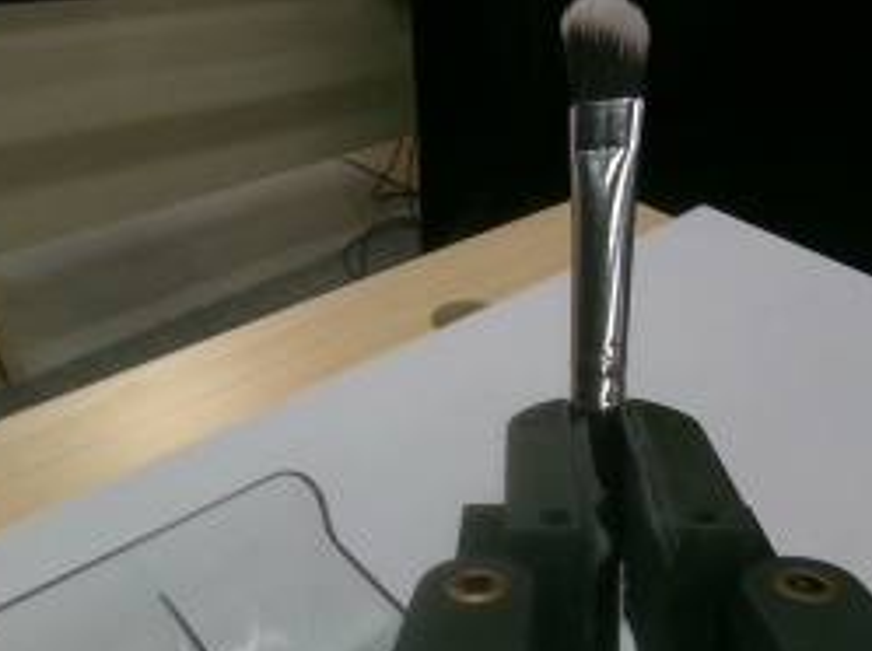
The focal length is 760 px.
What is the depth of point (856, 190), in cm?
100.2
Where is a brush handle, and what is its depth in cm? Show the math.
Pixel: (604, 120)
Edge pixels: (607, 103), (607, 407)
Span in the image = 407 - 103 = 304 px
Actual span ≈ 3.7 cm
Distance = focal length × actual span / span in the image = 760 × 3.7 / 304 = 9.2 cm
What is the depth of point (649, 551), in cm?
8.3
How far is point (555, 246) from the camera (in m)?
0.592
